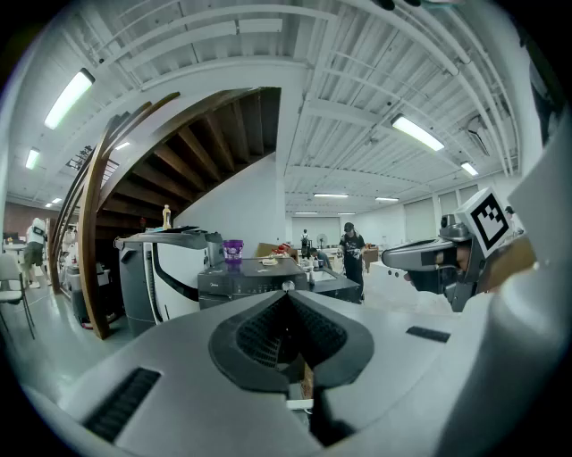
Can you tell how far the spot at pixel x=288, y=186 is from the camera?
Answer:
13.3 feet.
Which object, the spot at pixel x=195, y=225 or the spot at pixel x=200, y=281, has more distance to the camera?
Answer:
The spot at pixel x=195, y=225.
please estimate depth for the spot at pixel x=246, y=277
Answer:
2.1 feet.
